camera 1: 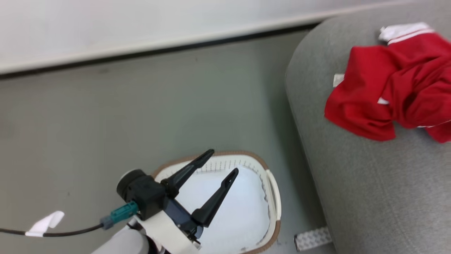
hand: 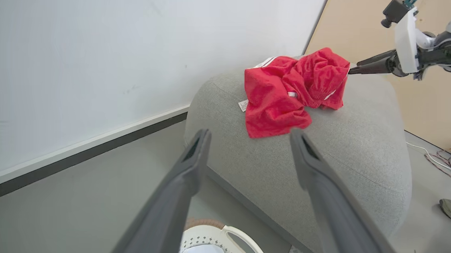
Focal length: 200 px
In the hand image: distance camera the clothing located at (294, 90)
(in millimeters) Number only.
408
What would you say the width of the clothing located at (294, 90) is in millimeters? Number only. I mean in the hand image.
214
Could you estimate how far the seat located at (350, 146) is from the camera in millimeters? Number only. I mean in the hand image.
400
